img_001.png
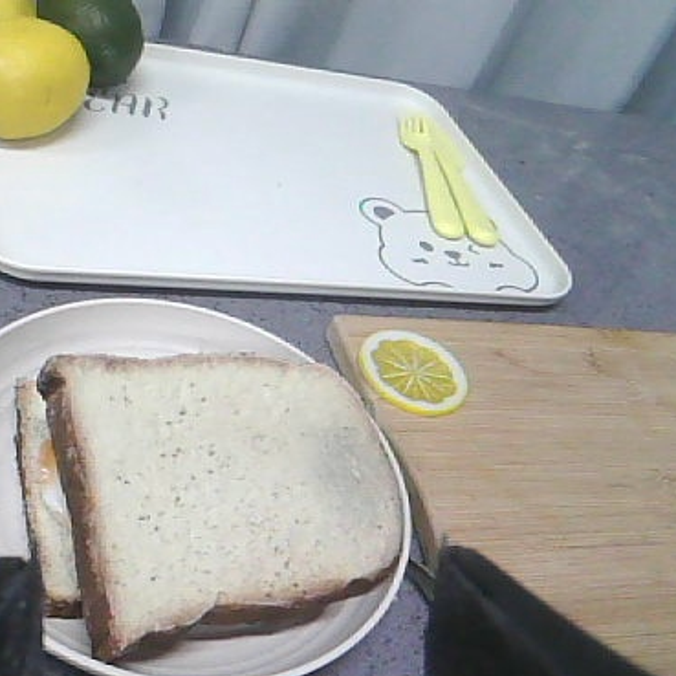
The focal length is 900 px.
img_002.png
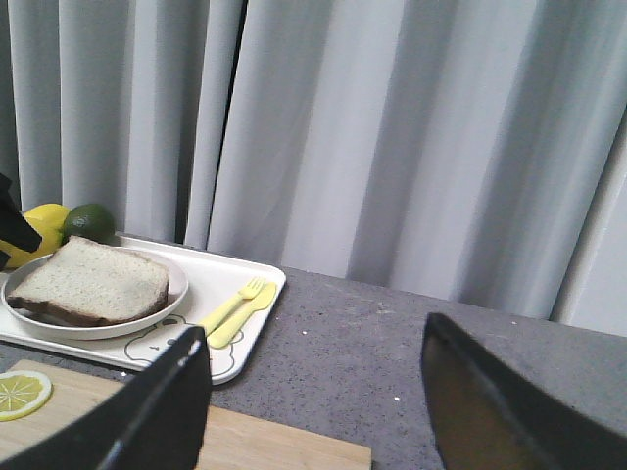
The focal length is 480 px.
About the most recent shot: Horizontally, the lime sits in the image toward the left.
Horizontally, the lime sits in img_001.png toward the left.
